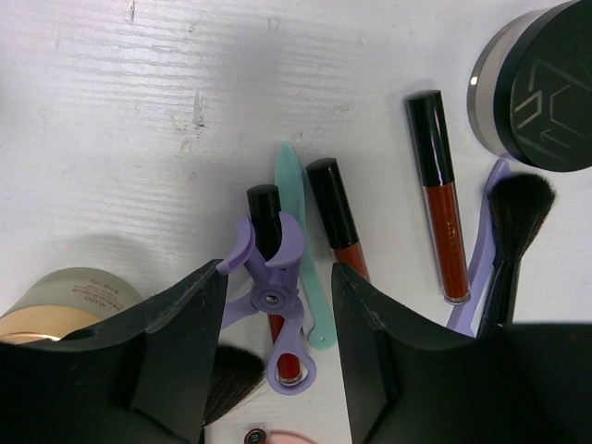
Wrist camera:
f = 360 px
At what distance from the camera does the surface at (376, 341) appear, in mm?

About 76 millimeters

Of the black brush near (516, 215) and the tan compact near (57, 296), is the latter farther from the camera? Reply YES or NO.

NO

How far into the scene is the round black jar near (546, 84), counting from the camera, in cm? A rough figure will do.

About 13 centimeters

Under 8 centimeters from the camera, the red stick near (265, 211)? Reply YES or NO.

NO

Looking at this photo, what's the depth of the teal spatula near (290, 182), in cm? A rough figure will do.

About 15 centimeters

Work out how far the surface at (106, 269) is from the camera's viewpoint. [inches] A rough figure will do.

About 6 inches

